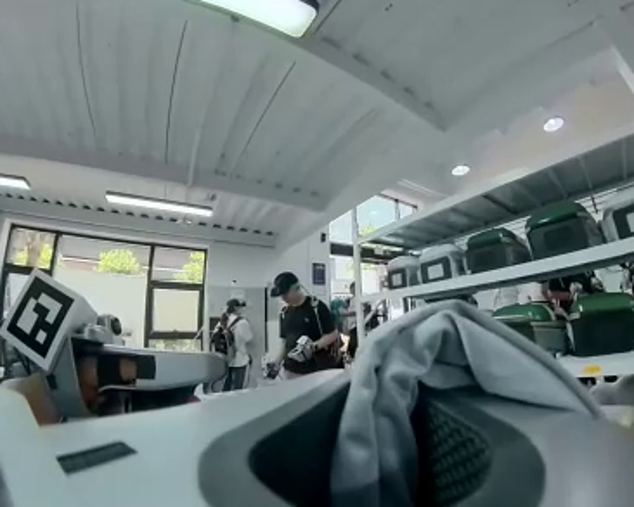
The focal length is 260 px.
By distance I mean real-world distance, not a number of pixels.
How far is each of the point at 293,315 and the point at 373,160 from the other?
1.745 m

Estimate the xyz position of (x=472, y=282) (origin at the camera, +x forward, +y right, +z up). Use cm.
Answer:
(104.4, 69.5, -14.1)

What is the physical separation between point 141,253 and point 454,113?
504.1 centimetres

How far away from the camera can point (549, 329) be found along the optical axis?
0.778 m

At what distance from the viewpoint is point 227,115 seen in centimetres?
204.5

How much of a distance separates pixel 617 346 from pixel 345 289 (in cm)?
509.5

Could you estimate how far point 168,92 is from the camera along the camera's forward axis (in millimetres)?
1757

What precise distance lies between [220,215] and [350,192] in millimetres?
2351

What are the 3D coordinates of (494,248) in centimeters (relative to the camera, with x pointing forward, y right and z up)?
(109.8, 87.0, 2.3)

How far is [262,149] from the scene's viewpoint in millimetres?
2523

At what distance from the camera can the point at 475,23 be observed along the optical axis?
40.97 inches

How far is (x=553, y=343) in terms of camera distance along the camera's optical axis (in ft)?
2.485

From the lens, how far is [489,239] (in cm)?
113.5

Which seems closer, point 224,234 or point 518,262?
point 518,262

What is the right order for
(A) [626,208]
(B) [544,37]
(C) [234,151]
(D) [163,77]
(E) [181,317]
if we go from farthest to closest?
1. (E) [181,317]
2. (C) [234,151]
3. (D) [163,77]
4. (B) [544,37]
5. (A) [626,208]

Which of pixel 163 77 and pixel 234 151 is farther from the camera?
pixel 234 151

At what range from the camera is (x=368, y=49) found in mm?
1385

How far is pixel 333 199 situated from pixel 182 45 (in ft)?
7.664

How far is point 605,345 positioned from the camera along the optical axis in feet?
1.895

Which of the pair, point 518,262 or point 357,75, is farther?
point 357,75

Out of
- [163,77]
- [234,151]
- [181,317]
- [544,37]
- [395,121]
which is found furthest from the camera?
[181,317]

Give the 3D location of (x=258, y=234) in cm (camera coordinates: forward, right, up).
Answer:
(509.8, -111.4, 35.9)

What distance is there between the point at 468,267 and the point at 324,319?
136.6cm
